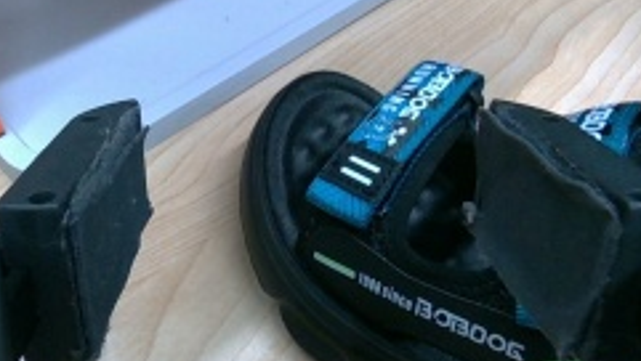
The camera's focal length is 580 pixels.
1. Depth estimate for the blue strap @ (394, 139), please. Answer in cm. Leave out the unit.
16.0
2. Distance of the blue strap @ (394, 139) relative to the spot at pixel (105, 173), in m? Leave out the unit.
0.093
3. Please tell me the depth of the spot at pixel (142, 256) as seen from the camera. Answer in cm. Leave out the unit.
19.3
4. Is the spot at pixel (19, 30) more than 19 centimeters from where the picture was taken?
Yes
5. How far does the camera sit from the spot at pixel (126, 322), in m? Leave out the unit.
0.179
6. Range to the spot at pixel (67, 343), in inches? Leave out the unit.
3.0
